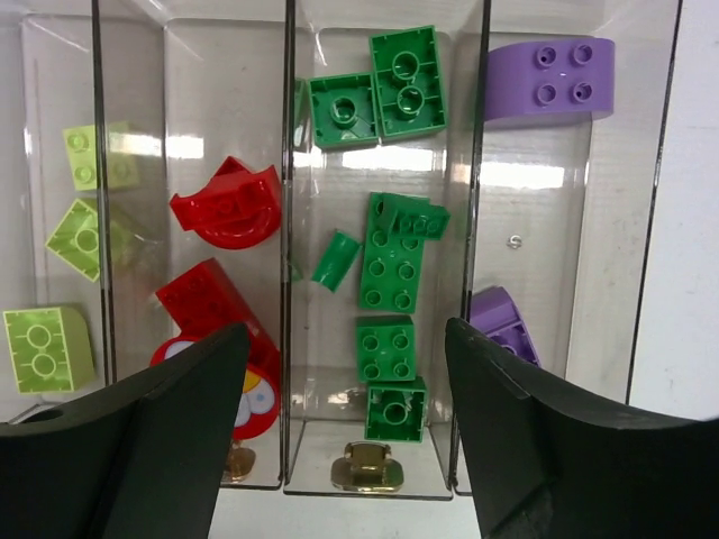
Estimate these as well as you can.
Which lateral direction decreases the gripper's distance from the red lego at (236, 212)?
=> left
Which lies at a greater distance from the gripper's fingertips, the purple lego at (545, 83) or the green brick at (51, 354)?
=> the green brick
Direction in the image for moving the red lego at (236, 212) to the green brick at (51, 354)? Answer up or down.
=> down
